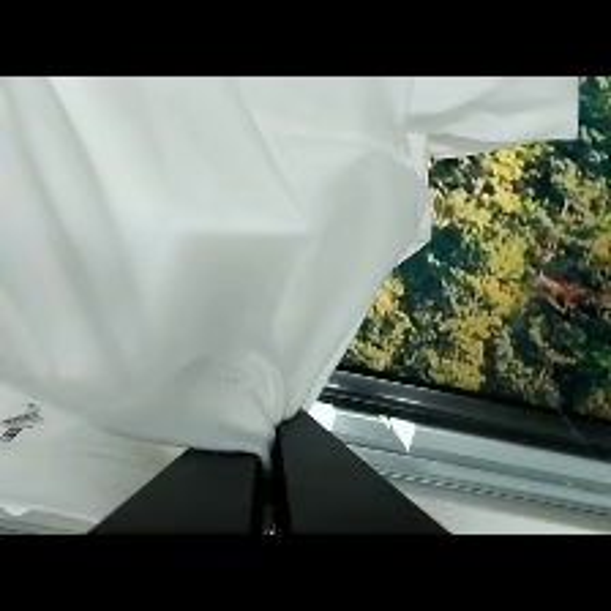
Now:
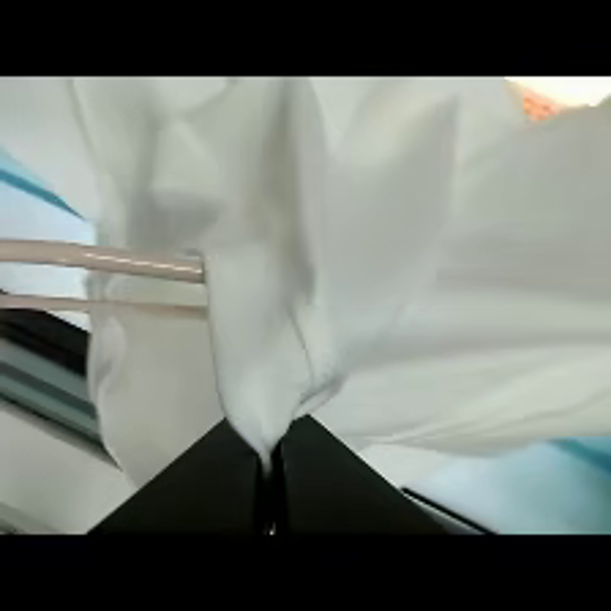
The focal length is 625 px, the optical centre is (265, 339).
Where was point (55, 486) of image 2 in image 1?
out of view
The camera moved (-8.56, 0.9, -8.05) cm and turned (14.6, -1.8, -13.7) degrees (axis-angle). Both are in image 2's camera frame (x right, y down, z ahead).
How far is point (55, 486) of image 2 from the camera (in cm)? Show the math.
In image 1: out of view, so can't triangulate
Estimated depth ≈ 46.5 cm
